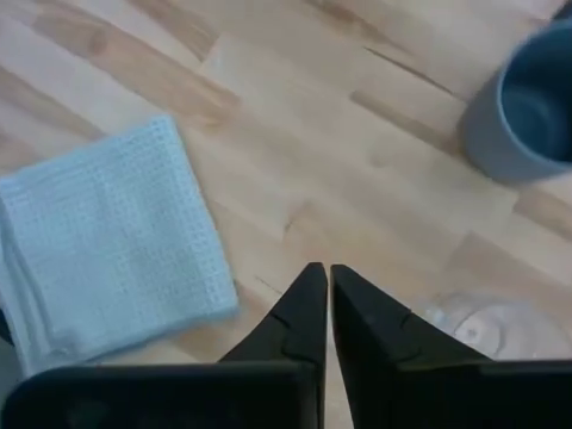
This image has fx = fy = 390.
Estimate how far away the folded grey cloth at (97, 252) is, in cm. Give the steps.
Actual size: about 17.2 cm
Edge pixels: (61, 156), (133, 345)
Size in the image = sqrt((133 - 61)^2 + (345 - 156)^2) = 202 px
Depth = focal length * actual size / size in the image = 390 * 17.2 / 202 = 33.2 cm
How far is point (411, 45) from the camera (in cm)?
31.7
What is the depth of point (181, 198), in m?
0.310
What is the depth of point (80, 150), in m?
0.330
